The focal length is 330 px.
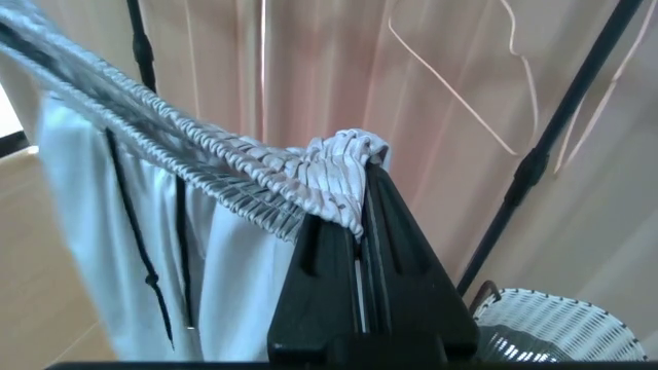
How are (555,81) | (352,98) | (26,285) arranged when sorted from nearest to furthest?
(555,81) < (352,98) < (26,285)

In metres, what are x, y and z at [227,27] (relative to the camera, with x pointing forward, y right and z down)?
(0.839, -0.258, -0.406)

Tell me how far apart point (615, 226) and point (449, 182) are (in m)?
0.40

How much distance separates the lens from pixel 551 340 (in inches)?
30.61

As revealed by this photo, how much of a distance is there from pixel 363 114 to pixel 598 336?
28.39 inches

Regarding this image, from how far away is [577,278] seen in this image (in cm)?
74.8

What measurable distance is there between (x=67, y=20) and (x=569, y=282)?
1.56 metres

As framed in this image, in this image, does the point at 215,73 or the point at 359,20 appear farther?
the point at 215,73

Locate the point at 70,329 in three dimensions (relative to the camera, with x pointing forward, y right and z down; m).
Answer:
(1.056, -0.831, 0.455)

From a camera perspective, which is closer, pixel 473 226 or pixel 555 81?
pixel 555 81

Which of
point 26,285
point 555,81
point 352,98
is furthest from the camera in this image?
point 26,285

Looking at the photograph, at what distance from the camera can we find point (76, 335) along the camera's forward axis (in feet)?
3.42

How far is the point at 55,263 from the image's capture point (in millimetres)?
1224

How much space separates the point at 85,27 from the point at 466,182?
3.951 ft

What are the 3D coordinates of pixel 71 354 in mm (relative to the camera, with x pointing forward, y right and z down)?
(1000, -784, 505)

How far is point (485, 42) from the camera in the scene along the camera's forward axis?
0.67 m

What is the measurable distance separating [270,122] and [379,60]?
1.227ft

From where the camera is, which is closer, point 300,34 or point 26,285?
point 300,34

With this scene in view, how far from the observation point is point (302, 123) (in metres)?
0.94

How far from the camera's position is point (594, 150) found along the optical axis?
0.71m

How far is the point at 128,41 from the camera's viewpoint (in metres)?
0.98

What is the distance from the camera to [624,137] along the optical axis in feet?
2.24

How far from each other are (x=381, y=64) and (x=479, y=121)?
0.26 meters
